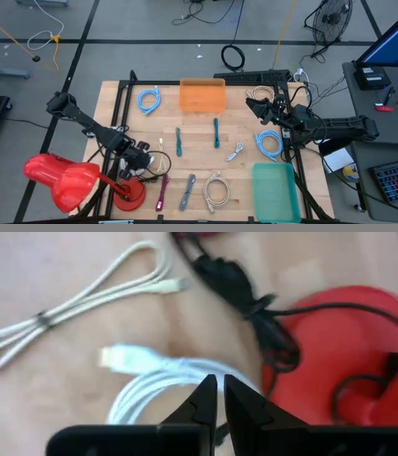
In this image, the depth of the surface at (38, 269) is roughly 14.5 centimetres.
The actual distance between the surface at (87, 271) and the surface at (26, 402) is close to 11.0 centimetres.
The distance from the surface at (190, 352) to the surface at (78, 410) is 10.1 centimetres.
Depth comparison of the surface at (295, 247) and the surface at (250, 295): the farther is the surface at (295, 247).
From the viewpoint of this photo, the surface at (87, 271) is 15.0 centimetres away.
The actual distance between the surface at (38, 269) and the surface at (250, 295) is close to 15.6 centimetres.
